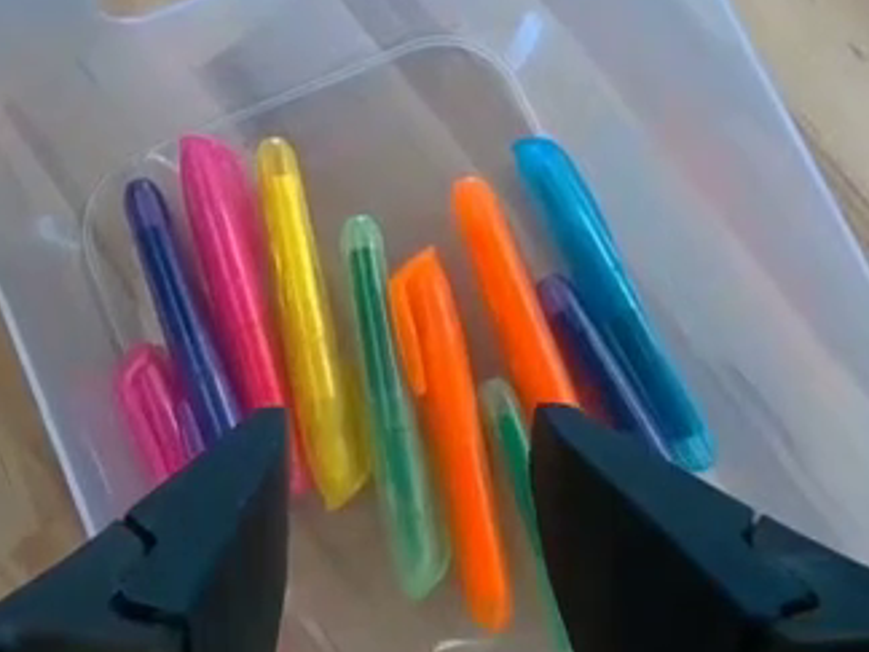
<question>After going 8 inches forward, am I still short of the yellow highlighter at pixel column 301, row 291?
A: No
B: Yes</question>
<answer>A</answer>
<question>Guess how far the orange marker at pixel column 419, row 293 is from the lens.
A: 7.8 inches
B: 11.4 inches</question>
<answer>A</answer>
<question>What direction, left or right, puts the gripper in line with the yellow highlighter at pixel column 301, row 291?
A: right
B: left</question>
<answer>B</answer>
